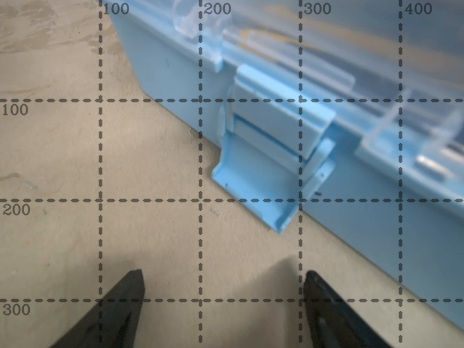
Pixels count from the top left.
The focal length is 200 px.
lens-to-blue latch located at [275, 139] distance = 3 inches
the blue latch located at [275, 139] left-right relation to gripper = right
